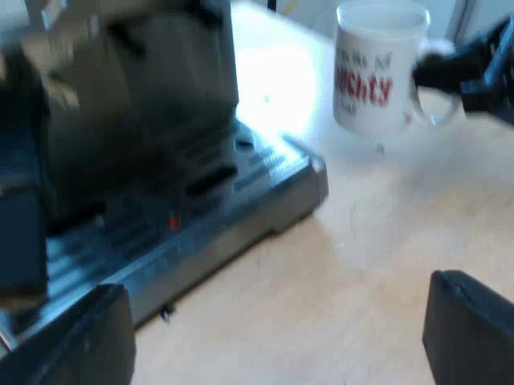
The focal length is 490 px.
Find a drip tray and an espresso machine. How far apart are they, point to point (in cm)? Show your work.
Drip tray: pixel (229, 188), depth ≈ 41.6 cm
Espresso machine: pixel (136, 184), depth ≈ 41.4 cm
Gap in the image plane ≈ 7.8 cm
Depth gap = 41.6 - 41.4 = 0.2 cm
Total distance = √(gap in the image plane² + depth gap²) = √(7.8² + 0.2²) = 7.8 cm
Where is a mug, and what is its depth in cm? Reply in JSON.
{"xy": [381, 35], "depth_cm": 39.3}
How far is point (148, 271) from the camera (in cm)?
35.3
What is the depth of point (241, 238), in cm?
41.0
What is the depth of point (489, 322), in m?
0.090
